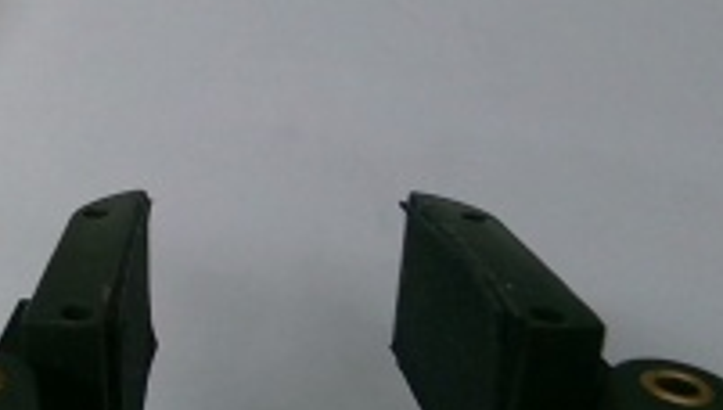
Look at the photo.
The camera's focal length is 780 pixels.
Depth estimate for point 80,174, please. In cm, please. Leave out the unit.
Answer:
17.4
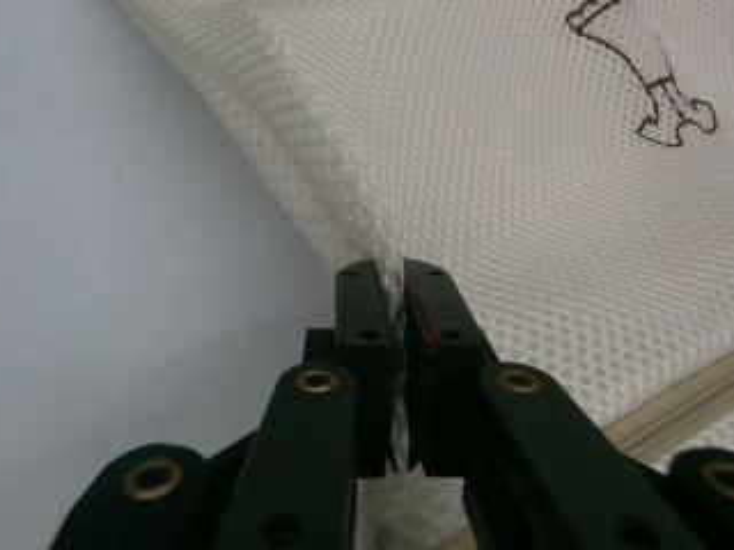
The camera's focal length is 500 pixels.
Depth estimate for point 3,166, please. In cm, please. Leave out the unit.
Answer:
16.5
